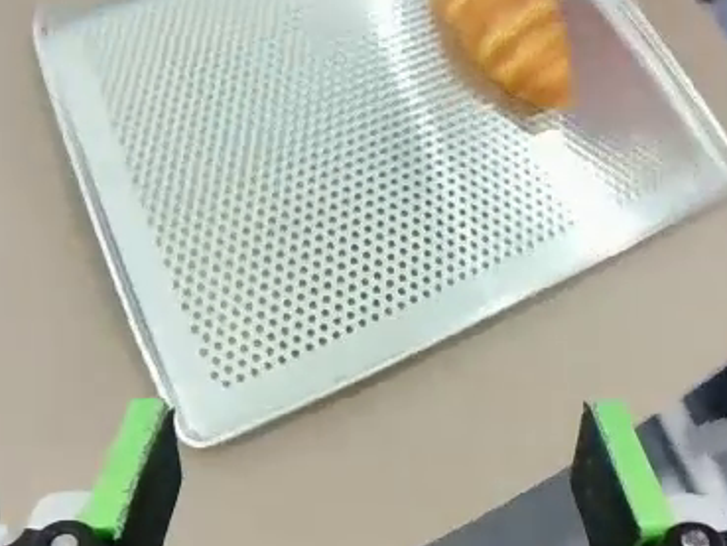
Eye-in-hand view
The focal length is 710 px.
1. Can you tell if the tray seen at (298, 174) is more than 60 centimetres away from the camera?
no
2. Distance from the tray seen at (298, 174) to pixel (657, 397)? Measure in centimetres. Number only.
25.6
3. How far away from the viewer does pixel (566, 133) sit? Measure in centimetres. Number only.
45.4
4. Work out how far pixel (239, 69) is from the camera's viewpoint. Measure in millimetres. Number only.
443
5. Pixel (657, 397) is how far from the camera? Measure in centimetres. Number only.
40.6
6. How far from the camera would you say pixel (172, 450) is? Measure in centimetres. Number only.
13.1
